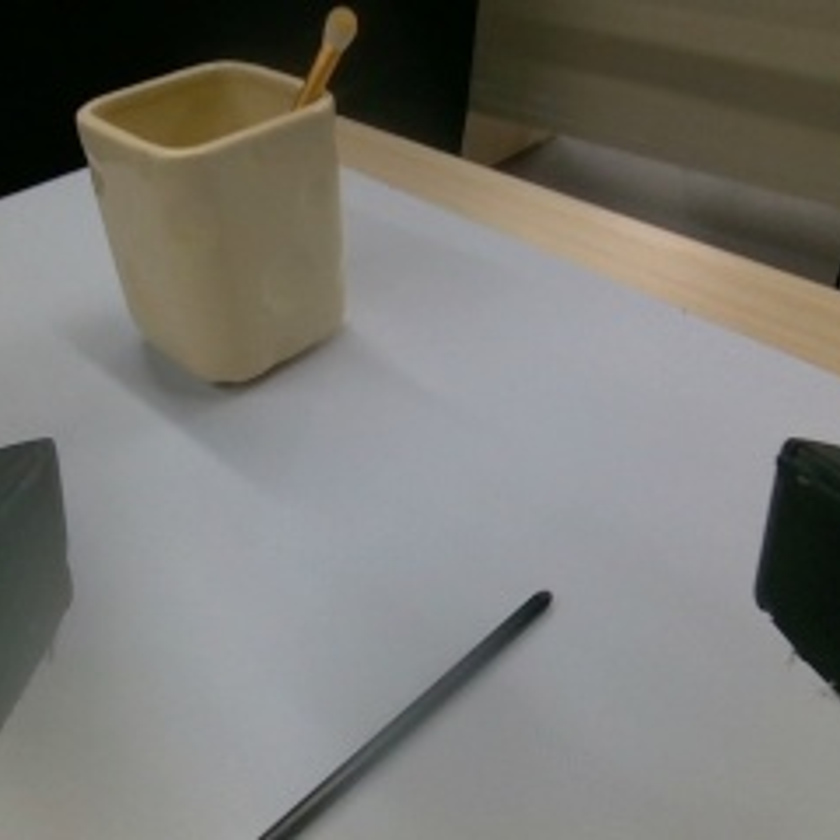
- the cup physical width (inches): 3.8
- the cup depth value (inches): 11.0
